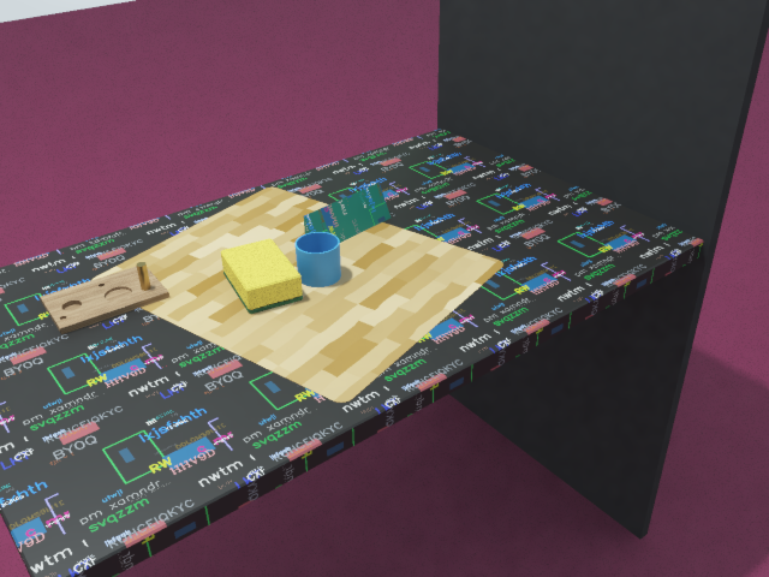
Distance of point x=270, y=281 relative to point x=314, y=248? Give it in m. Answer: 0.110
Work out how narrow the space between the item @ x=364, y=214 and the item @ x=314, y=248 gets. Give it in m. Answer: 0.030
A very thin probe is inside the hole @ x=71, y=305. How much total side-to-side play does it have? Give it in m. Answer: 0.024
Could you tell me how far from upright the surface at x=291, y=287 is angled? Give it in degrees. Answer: 0
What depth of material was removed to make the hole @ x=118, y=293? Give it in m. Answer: 0.004
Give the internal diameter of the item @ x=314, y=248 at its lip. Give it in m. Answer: 0.055
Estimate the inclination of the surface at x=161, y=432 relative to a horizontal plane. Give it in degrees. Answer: 0
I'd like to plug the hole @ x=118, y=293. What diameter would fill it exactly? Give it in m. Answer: 0.035
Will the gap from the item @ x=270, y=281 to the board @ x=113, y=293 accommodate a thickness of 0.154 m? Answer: no
